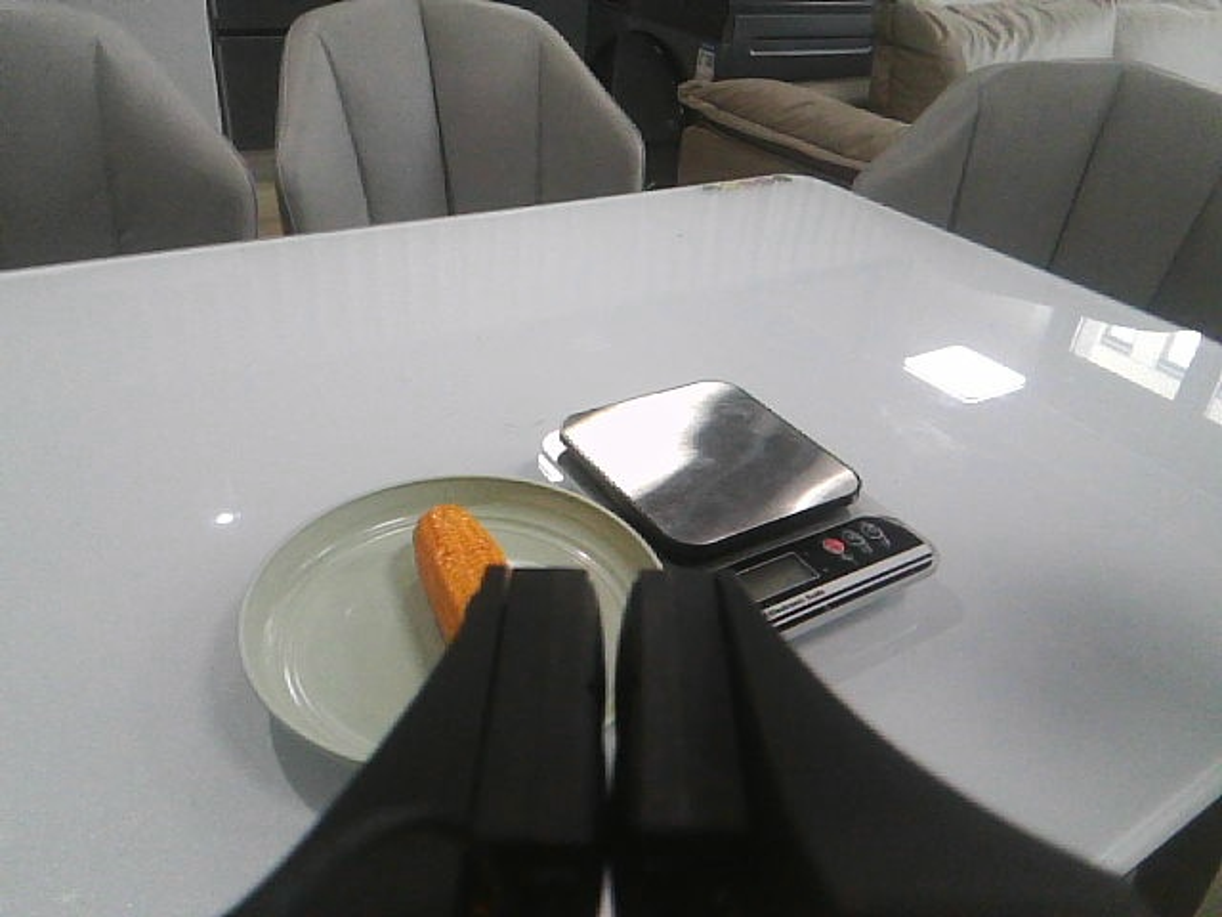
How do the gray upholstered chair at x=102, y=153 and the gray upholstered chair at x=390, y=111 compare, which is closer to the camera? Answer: The gray upholstered chair at x=102, y=153.
